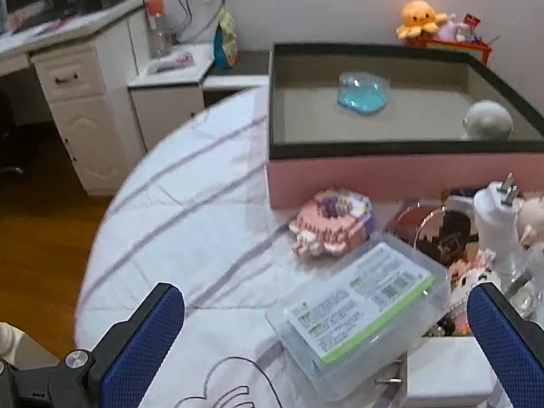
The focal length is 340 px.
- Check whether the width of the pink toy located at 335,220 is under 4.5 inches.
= yes
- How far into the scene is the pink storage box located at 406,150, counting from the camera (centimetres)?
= 25.0
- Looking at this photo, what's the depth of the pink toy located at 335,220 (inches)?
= 9.0
